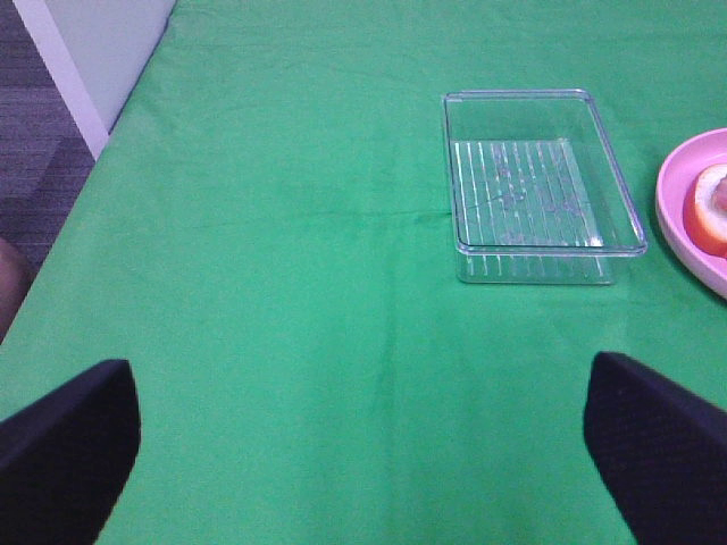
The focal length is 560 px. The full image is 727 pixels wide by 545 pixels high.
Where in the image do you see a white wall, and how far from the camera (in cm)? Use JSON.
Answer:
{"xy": [97, 51], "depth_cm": 55.4}

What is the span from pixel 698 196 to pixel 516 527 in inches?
11.99

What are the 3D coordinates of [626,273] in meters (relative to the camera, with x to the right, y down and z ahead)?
(0.207, 0.020, 0.442)

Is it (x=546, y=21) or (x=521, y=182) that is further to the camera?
(x=546, y=21)

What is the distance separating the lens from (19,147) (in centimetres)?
150.3

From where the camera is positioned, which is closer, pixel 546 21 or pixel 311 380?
pixel 311 380

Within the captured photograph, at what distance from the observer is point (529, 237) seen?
18.38 inches

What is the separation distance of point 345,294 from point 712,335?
0.27 meters

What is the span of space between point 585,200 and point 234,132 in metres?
0.34

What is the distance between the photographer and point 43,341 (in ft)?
1.36

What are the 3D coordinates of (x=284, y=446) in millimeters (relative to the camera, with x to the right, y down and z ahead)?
(-49, 128, 362)

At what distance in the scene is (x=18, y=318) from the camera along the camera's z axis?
16.83 inches

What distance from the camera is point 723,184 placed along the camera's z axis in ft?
1.48

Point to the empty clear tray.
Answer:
(544,187)

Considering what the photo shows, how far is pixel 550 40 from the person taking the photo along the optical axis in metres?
0.66

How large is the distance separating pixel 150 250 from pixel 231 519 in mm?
229

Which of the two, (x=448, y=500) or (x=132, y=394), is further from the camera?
(x=448, y=500)

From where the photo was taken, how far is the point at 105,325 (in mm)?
423

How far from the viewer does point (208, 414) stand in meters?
0.38
